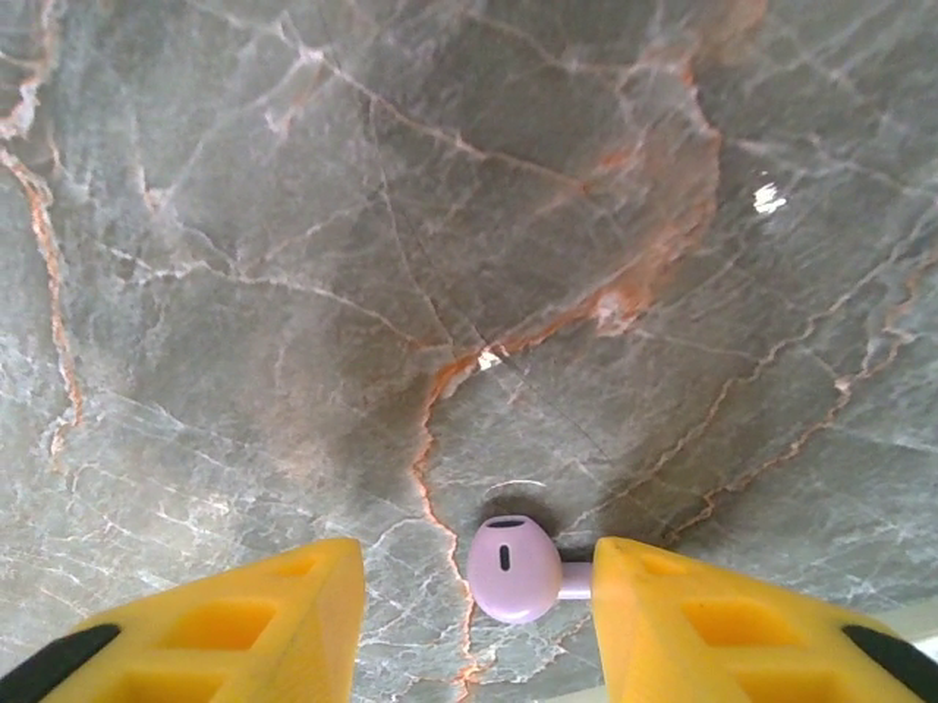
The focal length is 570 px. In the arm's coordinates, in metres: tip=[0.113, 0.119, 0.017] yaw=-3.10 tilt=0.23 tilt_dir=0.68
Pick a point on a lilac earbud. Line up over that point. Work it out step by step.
Lilac earbud: at (516, 571)
Spot straight below the gripper: (477, 559)
Offset right in the image ~ 0.007 m
Offset up in the image ~ 0.000 m
Image right, in the arm's axes = (cos(yaw), sin(yaw)) = (cos(-3.10), sin(-3.10)) = (-0.999, -0.042)
Image up, in the arm's axes = (-sin(yaw), cos(yaw)) = (0.042, -0.999)
Move = offset right * image right + offset up * image up = 0.007 * (-0.999, -0.042) + 0.000 * (0.042, -0.999) = (-0.007, 0.000) m
Goal = tip + move = (0.113, 0.119) + (-0.007, 0.000) = (0.106, 0.119) m
Length of the move = sqrt((-0.007)**2 + 0.000**2) = 0.007 m
Already lined up (within 0.02 m)? 0.007 < 0.02, so yes
